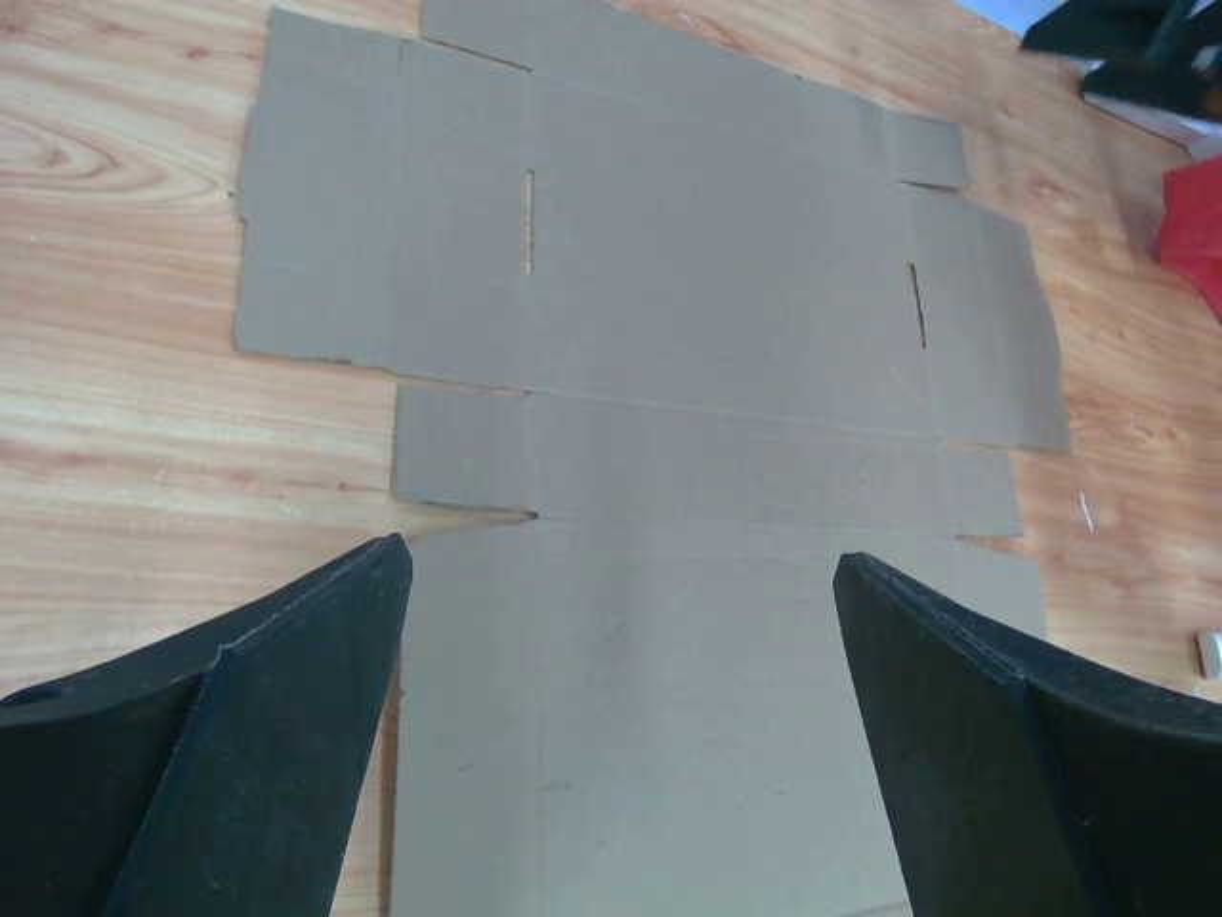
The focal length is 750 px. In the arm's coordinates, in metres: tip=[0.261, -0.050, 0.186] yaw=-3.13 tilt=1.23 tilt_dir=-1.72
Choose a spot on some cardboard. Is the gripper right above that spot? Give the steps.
Cardboard: pixel (554, 457)
Where the gripper would land: (448, 633)
Gap right in the image ≈ 0.041 m
Gap up in the image ≈ 0.083 m
Image right, in the arm's axes = (cos(yaw), sin(yaw)) = (cos(-3.13), sin(-3.13)) = (-1.000, -0.012)
Image up, in the arm's axes = (-sin(yaw), cos(yaw)) = (0.012, -1.000)
Move = gap right · image right + gap up · image up = 0.041 · (-1.000, -0.012) + 0.083 · (0.012, -1.000) = (-0.040, -0.083) m
New position = tip + move = (0.261, -0.050) + (-0.040, -0.083) = (0.221, -0.133) m
Length of the move = √((-0.040)² + (-0.083)²) = 0.092 m
Lined up (within 0.02 m)? 0.092 ≥ 0.02, so no
